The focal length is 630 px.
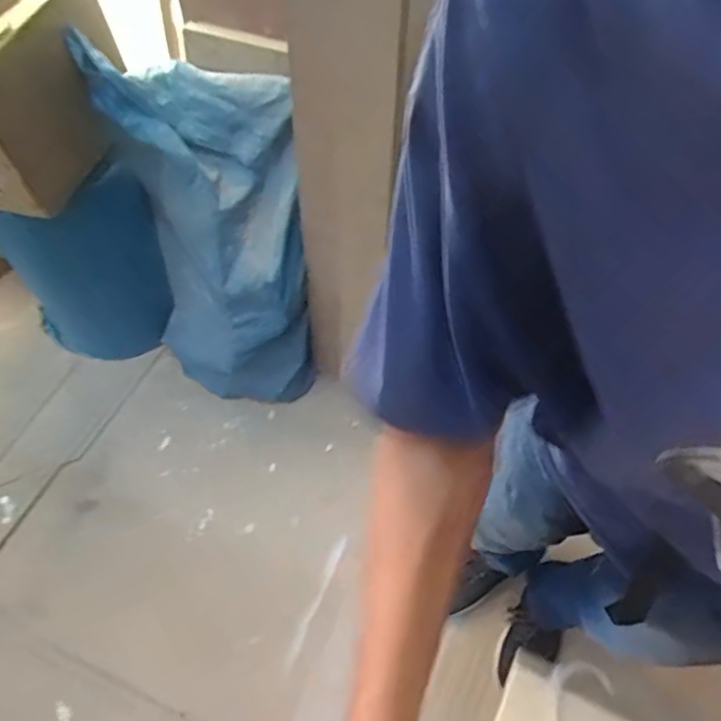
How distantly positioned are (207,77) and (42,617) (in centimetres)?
103.2

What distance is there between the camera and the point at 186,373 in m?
1.42

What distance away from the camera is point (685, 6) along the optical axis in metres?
0.15

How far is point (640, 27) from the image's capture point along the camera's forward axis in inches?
6.28

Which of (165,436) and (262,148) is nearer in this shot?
(262,148)

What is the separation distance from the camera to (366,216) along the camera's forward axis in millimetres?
1157

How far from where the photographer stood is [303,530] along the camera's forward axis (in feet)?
4.34

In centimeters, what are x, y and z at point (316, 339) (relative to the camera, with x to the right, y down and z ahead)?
(-9.2, -4.5, 133.2)

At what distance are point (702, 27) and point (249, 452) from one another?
1317mm

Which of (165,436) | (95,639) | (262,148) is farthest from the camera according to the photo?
(165,436)

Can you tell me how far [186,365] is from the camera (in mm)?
1411

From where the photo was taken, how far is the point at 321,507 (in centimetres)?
133.6

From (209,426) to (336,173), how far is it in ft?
2.17

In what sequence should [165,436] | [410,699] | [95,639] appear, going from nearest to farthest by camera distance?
[410,699], [95,639], [165,436]

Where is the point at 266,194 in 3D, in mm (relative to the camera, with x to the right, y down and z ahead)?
(-166, -293, 1117)

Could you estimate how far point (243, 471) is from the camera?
1384 mm

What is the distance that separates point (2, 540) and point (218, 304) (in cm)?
64.0

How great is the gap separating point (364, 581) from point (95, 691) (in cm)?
53.7

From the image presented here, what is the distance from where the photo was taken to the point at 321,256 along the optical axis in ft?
3.84

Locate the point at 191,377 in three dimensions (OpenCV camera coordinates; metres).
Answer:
(-0.383, 0.039, 1.427)

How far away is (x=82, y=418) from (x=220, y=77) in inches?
31.34

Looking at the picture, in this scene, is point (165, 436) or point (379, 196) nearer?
point (379, 196)

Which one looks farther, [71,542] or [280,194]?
[71,542]
